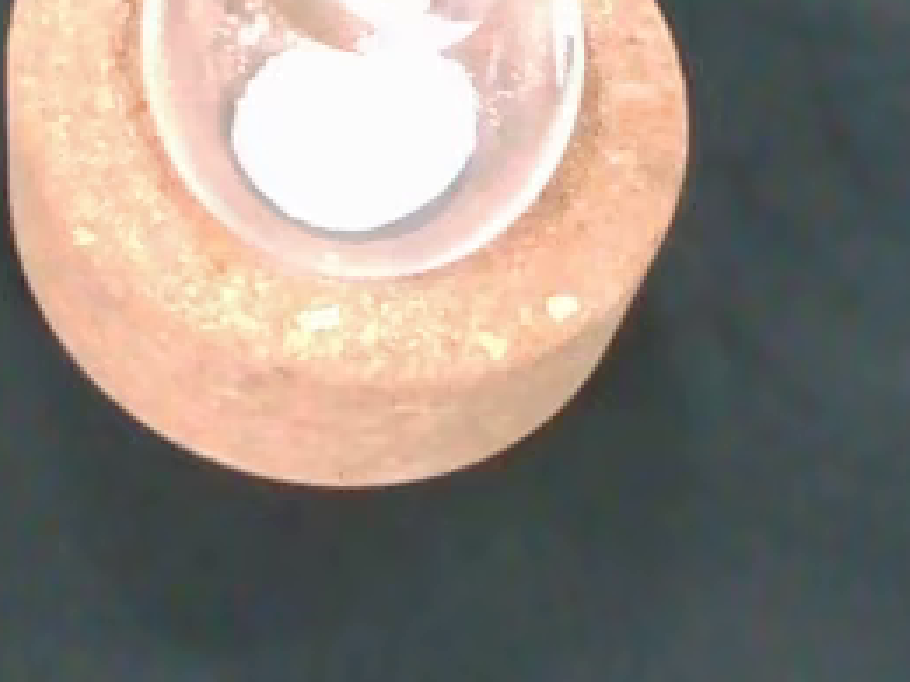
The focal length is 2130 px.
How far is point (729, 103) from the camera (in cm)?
29.5
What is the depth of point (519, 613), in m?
0.258
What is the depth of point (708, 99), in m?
0.294
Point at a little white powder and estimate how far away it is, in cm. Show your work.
Position in the image: (358, 141)
Opposite edges: (235, 160), (477, 105)
Size in the image = sqrt((477 - 235)^2 + (160 - 105)^2) = 248 px
Actual size: about 2.8 cm
Depth = focal length * actual size / size in the image = 2130 * 2.8 / 248 = 24.0 cm
